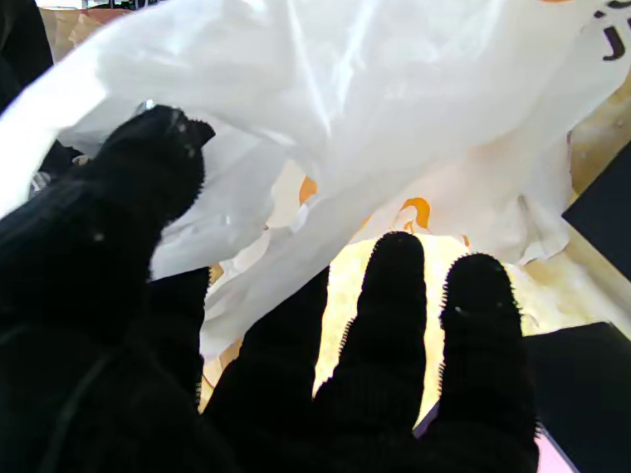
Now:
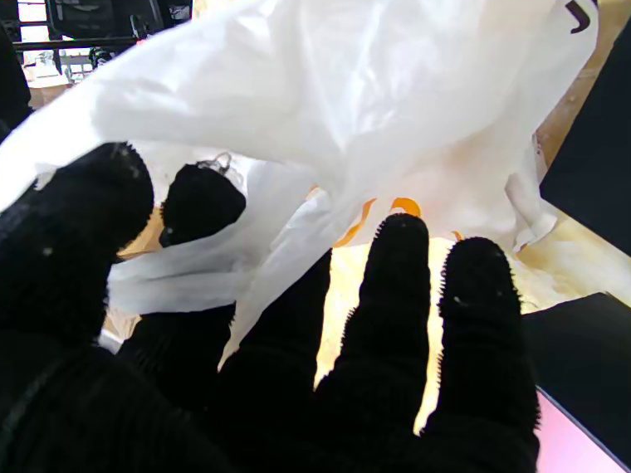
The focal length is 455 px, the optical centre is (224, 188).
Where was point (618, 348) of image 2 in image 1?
[612, 381]
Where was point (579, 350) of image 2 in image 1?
[574, 379]
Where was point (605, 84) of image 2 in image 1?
out of view
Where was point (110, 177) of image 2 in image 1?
moved
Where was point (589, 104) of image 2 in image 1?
out of view
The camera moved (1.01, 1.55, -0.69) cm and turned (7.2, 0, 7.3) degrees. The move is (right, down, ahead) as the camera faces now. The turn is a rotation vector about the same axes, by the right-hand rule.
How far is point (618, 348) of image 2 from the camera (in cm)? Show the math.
In image 1: (612, 381)
Lens distortion: small
Without the rotation = (612, 381) rotated by (-7.2, 0, -7.3) degrees = (661, 397)
Parallax in y = 397 − 348 = 49 px
Pixels from centre = 397 − 188 = 209 px
Depth = (focal length × move down − pixels from centre × move ahead) / parallax = (455 × 1.55 − 209 × (-0.69)) / 49 = (705.25 − (-144.21)) / 49 = 849.46 / 49 = 17.3 cm
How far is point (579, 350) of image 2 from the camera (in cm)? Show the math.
In image 1: (574, 379)
Lens distortion: small
Without the rotation = (574, 379) rotated by (-7.2, 0, -7.3) degrees = (620, 400)
Parallax in y = 400 − 350 = 50 px
Pixels from centre = 400 − 188 = 212 px
Depth = (focal length × move down − pixels from centre × move ahead) / parallax = (455 × 1.55 − 212 × (-0.69)) / 50 = (705.25 − (-146.28)) / 50 = 851.53 / 50 = 17.0 cm
